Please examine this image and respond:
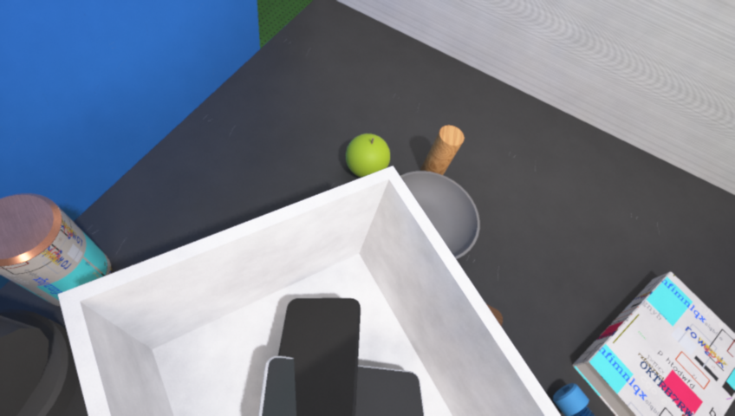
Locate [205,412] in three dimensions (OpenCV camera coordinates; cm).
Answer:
(-15.4, 19.5, 38.6)

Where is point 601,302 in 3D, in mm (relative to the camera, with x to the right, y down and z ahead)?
(306, 123, 527)

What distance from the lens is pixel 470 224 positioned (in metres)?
0.52

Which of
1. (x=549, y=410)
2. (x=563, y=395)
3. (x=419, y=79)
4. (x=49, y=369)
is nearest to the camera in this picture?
(x=549, y=410)

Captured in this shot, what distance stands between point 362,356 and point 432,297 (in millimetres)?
125

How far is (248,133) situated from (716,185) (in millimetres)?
757

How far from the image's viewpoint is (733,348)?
493 mm

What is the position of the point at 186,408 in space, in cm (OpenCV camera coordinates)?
(-17.2, 19.1, 38.5)

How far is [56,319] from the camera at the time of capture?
0.41 meters

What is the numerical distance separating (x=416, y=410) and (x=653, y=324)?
12.77 inches

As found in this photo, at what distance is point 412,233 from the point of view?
35.1cm

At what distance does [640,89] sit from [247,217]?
0.61 metres

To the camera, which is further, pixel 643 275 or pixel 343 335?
pixel 643 275

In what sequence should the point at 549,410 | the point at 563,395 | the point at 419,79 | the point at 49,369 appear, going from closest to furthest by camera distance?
the point at 549,410
the point at 49,369
the point at 563,395
the point at 419,79

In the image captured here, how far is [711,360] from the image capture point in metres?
0.48

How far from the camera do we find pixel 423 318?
39.7 cm

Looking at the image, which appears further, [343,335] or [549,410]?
[343,335]

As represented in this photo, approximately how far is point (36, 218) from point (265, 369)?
227mm

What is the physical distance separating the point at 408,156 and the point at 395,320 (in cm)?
24.2

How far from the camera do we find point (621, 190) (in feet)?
2.07

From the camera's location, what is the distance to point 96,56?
0.57m

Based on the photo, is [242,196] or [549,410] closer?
[549,410]

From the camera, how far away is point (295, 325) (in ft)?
1.29
